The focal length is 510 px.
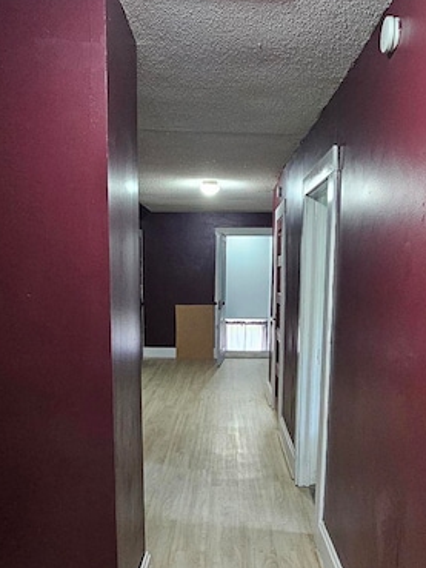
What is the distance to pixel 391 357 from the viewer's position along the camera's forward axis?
1538mm

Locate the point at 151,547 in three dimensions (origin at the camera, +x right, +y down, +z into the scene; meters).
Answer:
(-0.33, 1.41, 2.53)

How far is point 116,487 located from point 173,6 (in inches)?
64.0

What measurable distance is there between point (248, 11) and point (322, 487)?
6.89ft

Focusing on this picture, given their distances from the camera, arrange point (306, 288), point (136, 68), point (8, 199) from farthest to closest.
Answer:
point (306, 288) > point (136, 68) > point (8, 199)

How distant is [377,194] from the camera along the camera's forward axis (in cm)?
180

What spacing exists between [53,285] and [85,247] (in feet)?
0.53

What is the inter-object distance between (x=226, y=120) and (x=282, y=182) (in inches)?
68.4

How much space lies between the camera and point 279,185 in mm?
5186

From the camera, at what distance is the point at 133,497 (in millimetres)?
2012

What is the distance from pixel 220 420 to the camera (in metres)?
4.92

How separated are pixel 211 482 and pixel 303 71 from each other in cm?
258

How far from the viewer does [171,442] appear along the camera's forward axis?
14.1ft

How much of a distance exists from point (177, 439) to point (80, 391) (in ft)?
9.58

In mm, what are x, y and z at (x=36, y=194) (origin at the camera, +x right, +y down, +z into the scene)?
(-536, -252, 1638)

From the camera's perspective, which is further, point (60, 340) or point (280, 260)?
point (280, 260)

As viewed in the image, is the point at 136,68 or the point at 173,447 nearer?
the point at 136,68

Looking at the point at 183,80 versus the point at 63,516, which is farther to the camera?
the point at 183,80

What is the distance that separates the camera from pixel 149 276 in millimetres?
8209

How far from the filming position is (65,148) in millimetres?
1636

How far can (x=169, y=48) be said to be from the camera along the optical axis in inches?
86.1

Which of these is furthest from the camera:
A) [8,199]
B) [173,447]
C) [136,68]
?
[173,447]

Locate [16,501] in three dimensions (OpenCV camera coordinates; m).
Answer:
(-0.66, 0.74, 1.65)
